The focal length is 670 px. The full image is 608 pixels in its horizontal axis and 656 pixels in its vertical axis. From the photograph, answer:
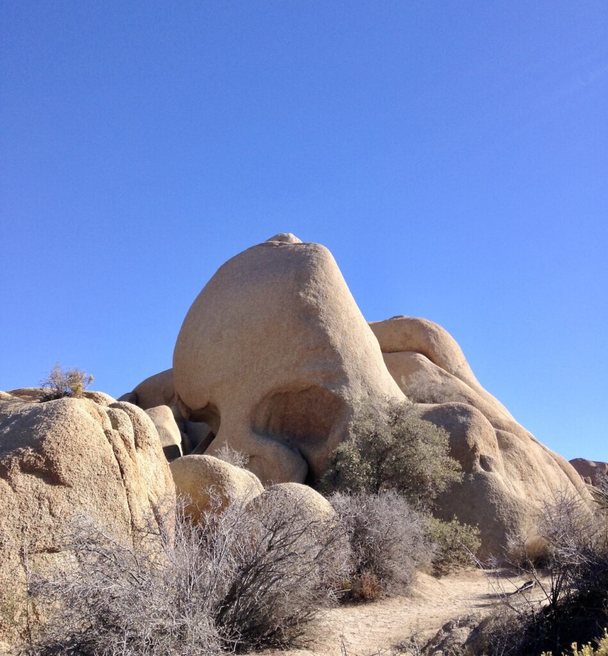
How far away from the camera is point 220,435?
16.5 meters

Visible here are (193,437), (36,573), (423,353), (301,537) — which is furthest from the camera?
(423,353)

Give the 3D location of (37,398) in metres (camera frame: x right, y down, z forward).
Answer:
(-4.62, 1.23, 11.58)

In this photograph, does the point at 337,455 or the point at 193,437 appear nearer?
the point at 337,455

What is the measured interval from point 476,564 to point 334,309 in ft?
24.8

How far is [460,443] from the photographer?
49.3ft

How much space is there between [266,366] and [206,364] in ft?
6.50

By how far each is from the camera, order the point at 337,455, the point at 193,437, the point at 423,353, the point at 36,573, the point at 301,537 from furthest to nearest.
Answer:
1. the point at 423,353
2. the point at 193,437
3. the point at 337,455
4. the point at 301,537
5. the point at 36,573

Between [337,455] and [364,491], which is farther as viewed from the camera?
[337,455]

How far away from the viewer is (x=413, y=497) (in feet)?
42.4

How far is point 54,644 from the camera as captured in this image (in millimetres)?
4766

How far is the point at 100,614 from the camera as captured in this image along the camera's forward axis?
481 cm

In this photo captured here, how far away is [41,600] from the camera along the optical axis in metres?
5.09

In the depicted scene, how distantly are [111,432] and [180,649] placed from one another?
7.67ft

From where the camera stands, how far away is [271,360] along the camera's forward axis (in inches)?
664

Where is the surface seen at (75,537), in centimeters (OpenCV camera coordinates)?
(-178, 164, 521)

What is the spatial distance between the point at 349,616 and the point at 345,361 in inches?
361

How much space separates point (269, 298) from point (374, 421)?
5.08 meters

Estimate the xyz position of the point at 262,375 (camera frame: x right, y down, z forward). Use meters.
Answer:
(-1.05, 1.20, 16.81)

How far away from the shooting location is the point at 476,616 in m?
5.96

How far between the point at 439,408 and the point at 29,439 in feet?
38.4

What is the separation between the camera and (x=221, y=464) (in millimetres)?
9258

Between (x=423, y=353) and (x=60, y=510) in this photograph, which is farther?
(x=423, y=353)
